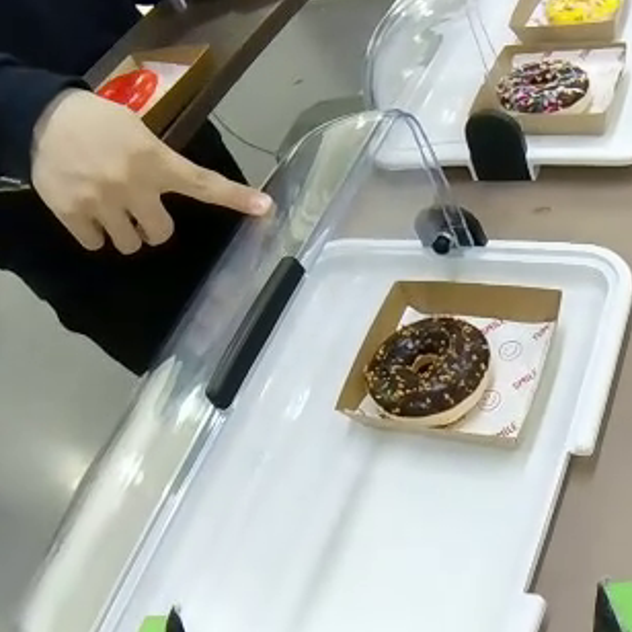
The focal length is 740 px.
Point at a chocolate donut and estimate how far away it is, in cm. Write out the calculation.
Position in the image: (425, 376)
Edges: (364, 371), (489, 371)
Span in the image = 489 - 364 = 125 px
Real span ≈ 9.5 cm
Depth = focal length · real span / span in the image = 740 · 9.5 / 125 = 56.2 cm
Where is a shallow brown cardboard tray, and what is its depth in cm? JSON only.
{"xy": [522, 304], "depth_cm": 55.6}
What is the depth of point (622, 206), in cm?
60.6
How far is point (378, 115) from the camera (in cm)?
47.4
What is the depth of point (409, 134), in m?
0.75
